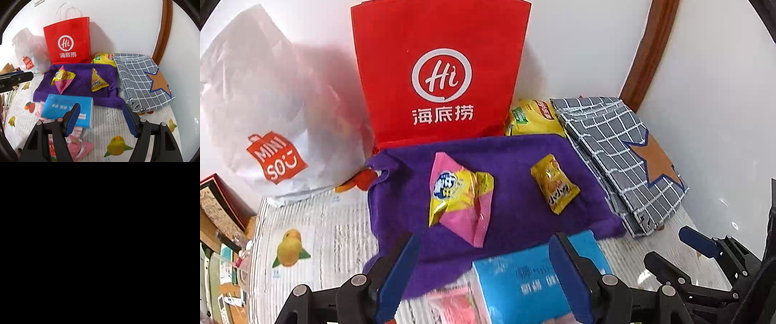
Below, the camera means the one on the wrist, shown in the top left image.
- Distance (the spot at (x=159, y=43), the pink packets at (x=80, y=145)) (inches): 25.7
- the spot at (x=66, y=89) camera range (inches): 11.7
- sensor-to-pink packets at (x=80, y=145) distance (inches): 4.9
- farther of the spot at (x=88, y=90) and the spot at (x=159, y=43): spot at (x=159, y=43)
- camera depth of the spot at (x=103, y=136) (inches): 7.3
